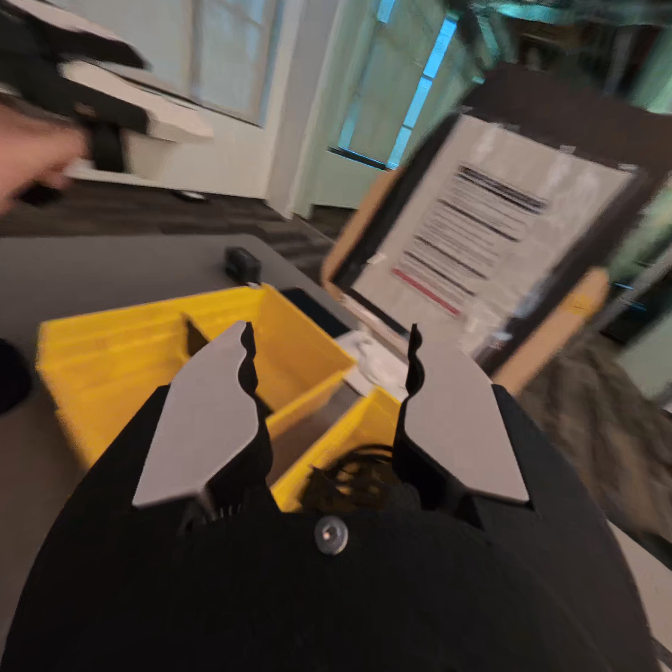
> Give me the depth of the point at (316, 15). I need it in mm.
2538 millimeters
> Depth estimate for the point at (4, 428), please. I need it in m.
0.29 meters
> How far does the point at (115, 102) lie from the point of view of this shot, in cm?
17 centimeters
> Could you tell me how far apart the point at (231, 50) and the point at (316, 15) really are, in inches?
33 inches
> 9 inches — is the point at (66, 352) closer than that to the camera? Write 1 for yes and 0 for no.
0
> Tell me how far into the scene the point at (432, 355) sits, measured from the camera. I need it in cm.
10 centimeters
